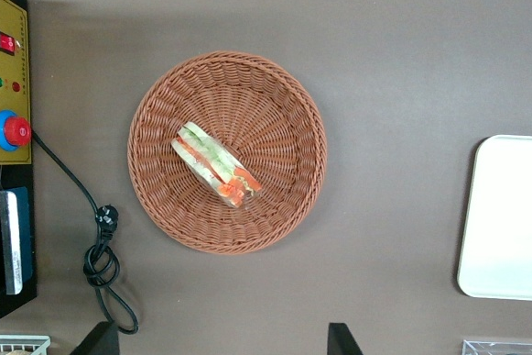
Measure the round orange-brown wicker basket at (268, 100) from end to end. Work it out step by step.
Real span ~ 29.1 cm
Edges: (227, 51), (227, 253)
Span in pixels = 253 - 51 = 202 px
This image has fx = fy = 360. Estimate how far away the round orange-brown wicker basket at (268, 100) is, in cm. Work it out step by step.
Distance from the camera = focal length * real span / span in pixels = 360 * 29.1 / 202 = 51.9 cm
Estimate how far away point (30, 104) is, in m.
0.564
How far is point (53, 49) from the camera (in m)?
0.557
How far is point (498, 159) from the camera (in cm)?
55.7
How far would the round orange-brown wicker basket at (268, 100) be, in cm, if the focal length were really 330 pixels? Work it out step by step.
Distance from the camera = focal length * real span / span in pixels = 330 * 29.1 / 202 = 47.5 cm
